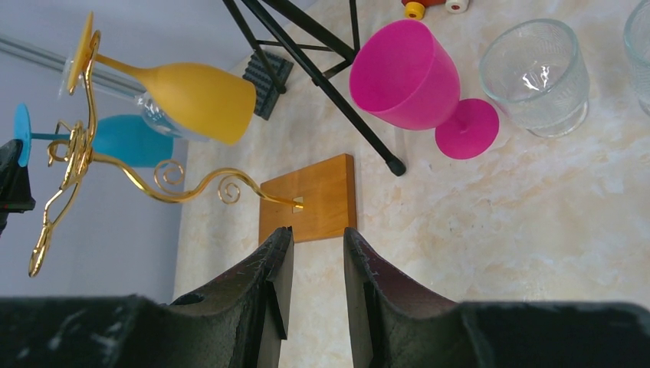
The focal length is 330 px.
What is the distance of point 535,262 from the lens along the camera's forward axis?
31.9cm

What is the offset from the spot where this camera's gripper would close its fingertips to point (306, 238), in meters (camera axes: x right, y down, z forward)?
(-0.024, 0.061, 0.369)

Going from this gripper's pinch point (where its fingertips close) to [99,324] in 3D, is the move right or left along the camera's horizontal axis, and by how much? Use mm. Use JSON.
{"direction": "left", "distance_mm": 18}

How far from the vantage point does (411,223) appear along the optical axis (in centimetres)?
41.9

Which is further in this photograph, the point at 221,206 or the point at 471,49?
the point at 221,206

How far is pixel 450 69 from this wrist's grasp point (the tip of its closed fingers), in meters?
0.203

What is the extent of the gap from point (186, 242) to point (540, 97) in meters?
0.825

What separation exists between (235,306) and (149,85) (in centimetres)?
34.7

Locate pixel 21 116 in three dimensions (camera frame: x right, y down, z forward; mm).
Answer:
(-356, -82, 384)

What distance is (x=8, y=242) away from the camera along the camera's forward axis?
2.250 feet

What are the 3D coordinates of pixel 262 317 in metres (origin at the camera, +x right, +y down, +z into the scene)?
(-0.014, 0.030, 0.076)

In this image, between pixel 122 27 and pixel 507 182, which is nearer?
pixel 507 182

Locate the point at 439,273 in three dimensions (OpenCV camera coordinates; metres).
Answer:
(0.132, 0.101, 0.382)

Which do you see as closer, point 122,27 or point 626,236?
point 626,236

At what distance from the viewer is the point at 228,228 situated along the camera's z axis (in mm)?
722

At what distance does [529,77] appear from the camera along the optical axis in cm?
27.7

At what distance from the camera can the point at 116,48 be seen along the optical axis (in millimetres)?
783

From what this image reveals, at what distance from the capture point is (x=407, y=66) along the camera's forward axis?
12.07 inches

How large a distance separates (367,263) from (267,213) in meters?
0.513

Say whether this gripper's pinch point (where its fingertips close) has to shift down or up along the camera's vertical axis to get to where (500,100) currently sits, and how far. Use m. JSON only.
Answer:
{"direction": "up", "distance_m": 0.087}

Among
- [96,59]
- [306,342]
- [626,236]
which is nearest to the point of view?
[626,236]

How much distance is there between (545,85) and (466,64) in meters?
0.149

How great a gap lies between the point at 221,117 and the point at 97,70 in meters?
0.708

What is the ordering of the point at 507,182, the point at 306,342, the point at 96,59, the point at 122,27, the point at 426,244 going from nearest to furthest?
the point at 96,59
the point at 507,182
the point at 426,244
the point at 306,342
the point at 122,27

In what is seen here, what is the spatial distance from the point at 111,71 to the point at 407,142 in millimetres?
827

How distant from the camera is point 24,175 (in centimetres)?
41.7

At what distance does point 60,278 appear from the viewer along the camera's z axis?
2.417ft
